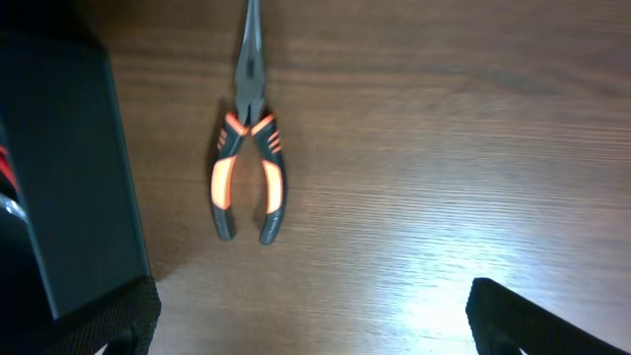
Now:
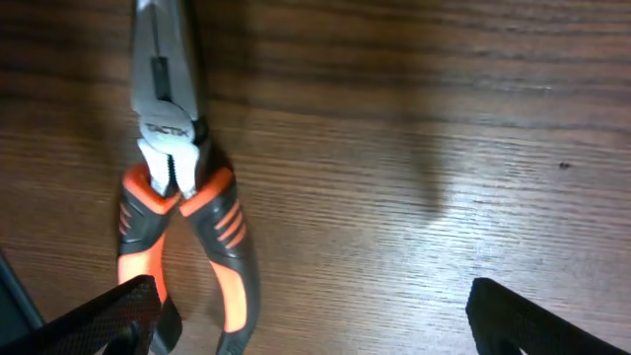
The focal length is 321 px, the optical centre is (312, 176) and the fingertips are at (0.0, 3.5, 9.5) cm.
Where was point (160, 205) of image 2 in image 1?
[241, 129]
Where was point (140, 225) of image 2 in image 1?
[229, 142]
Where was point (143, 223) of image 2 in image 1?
[231, 140]
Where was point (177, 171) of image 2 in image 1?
[251, 112]
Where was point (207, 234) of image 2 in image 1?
[263, 144]
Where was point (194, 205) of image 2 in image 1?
[259, 127]
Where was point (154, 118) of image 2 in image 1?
[244, 85]
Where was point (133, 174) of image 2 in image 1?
[231, 112]
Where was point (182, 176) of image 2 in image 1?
[253, 114]
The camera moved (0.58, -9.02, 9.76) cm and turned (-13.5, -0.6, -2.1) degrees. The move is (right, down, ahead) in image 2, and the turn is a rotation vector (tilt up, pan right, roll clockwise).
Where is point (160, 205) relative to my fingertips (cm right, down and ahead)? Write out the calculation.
Same point in image 1: (241, 129)
Lens distortion: small
Corrected for the turn = (241, 129) rotated by (13.5, 0.6, 2.1) degrees = (243, 45)
Parallax in y = 45 - 205 = -160 px
Pixels from centre = 45 - 176 = -131 px
Depth = (focal length * move down - pixels from centre * move ahead) / parallax = (321 * (-9.02) - (-131) * 9.76) / (-160) = (-2895.42 - (-1278.56)) / (-160) = -1616.86 / (-160) = 10.1 cm
Right of the camera = (x - centre x) * depth / focal length = (160 - 312) * 10.1 / 321 = -4.8 cm
Down from the camera = (y - centre y) * depth / focal length = (205 - 176) * 10.1 / 321 = 0.9 cm
From the fingertips = (right, down, depth) - fingertips = (-4.8, 0.9, 10.1) - (0.0, 3.5, 9.5) = (-4.8, -2.6, 0.6) cm
Between the fingers? no
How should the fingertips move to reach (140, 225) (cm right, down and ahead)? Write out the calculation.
Same point in image 1: (229, 142)
Lens distortion: small
Corrected for the turn = (229, 142) rotated by (13.5, 0.6, 2.1) degrees = (231, 59)
Parallax in y = 59 - 225 = -166 px
Pixels from centre = 59 - 176 = -117 px
Depth = (focal length * move down - pixels from centre * move ahead) / parallax = (321 * (-9.02) - (-117) * 9.76) / (-166) = (-2895.42 - (-1141.92)) / (-166) = -1753.5 / (-166) = 10.6 cm
Right of the camera = (x - centre x) * depth / focal length = (140 - 312) * 10.6 / 321 = -5.7 cm
Down from the camera = (y - centre y) * depth / focal length = (225 - 176) * 10.6 / 321 = 1.6 cm
From the fingertips = (right, down, depth) - fingertips = (-5.7, 1.6, 10.6) - (0.0, 3.5, 9.5) = (-5.7, -1.9, 1.1) cm
Between the fingers? no
